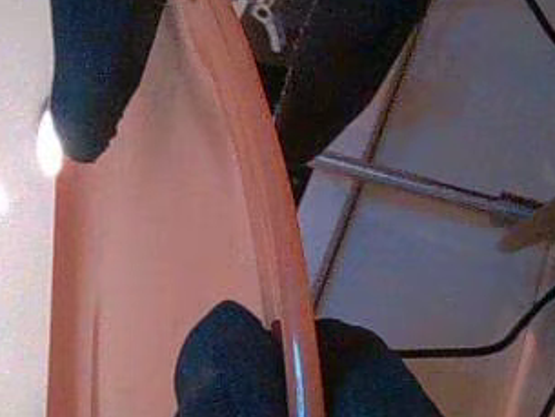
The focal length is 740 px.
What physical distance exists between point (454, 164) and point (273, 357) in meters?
0.614

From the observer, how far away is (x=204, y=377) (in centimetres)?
7.6

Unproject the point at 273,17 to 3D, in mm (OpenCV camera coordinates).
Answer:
(-4, -118, 477)

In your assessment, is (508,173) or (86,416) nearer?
(86,416)

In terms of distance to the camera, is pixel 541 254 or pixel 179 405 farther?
pixel 541 254

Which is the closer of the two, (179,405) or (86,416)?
(179,405)

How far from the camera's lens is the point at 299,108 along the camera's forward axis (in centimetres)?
19.6

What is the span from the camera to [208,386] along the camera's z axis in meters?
0.074

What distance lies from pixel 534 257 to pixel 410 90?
192mm

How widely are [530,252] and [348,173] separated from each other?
16.4 cm

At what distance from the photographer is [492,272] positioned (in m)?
0.617

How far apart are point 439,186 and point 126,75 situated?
0.468 metres

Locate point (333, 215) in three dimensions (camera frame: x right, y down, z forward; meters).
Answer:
(0.046, 0.008, 0.628)

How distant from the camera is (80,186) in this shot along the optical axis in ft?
0.839

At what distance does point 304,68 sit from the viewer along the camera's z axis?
0.191 metres

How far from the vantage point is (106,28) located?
156 millimetres

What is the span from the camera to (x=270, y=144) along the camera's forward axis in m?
0.094
